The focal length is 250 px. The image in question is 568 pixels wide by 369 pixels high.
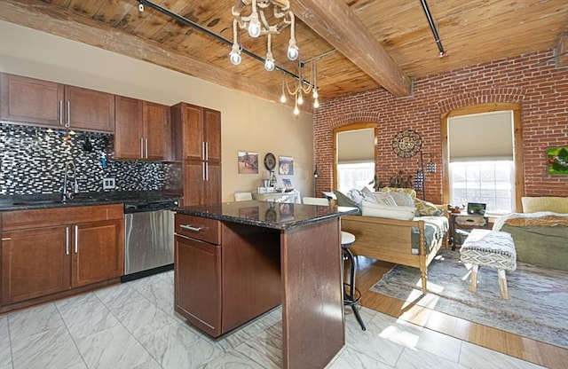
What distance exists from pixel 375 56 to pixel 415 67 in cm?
150

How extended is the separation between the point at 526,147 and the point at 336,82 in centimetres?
334

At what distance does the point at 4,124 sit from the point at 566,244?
21.3 ft

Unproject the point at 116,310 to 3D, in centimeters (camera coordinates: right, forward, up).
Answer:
(-153, 230, -115)

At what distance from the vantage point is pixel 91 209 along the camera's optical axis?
104 inches

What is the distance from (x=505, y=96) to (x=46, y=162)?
6518 millimetres

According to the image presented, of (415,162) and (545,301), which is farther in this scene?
(415,162)

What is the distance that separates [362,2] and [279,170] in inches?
134

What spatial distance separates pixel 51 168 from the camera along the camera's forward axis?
2824mm

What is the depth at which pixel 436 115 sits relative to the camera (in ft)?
15.6

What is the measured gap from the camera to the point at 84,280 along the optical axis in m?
2.60

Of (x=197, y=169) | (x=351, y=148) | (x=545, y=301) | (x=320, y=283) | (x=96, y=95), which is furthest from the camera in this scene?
(x=351, y=148)

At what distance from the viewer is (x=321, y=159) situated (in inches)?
254

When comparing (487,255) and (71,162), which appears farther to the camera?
(71,162)

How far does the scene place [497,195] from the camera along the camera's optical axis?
4.38 m

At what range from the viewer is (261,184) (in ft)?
16.7

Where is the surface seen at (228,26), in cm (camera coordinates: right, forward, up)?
(-68, 309, 195)

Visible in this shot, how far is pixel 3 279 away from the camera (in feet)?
7.20

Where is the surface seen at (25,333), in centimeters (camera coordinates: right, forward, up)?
(-202, 196, -116)

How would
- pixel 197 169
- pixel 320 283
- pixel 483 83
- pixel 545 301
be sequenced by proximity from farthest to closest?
1. pixel 483 83
2. pixel 197 169
3. pixel 545 301
4. pixel 320 283

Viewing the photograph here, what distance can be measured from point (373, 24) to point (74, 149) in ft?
12.8

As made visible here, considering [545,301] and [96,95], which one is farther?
[96,95]

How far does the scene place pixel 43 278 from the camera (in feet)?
7.80
